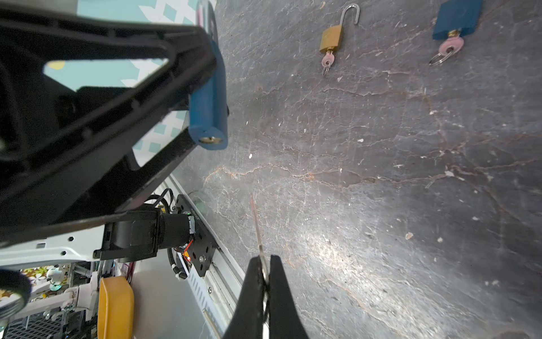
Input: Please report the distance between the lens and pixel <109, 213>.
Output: About 9.6 cm.
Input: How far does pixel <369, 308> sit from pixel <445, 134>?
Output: About 15.1 cm.
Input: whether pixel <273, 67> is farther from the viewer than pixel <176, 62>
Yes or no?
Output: Yes.
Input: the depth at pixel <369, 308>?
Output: About 16.7 cm.
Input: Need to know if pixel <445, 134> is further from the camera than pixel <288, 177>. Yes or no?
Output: No.
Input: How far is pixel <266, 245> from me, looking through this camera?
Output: About 26.2 cm.
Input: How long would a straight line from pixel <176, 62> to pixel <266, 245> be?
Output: About 24.2 cm.
